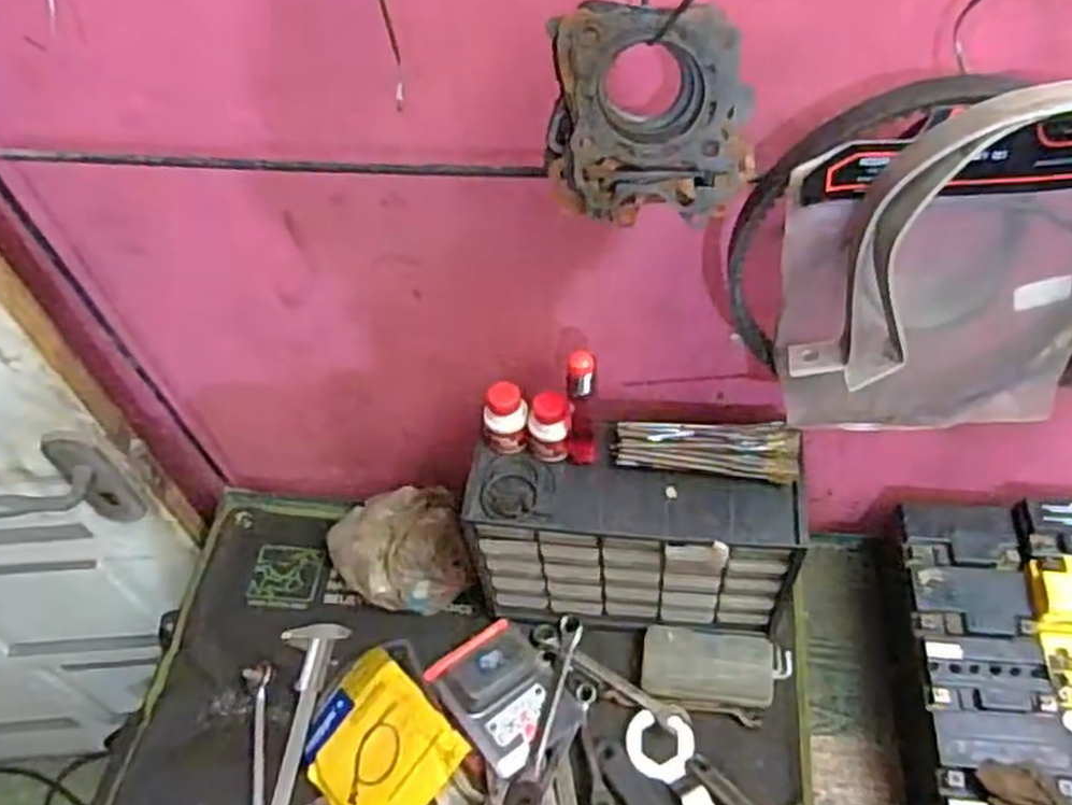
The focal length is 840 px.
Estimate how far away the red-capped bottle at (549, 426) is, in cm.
74.6
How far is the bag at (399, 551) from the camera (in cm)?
90.0
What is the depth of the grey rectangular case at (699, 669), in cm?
84.1
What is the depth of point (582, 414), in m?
0.71
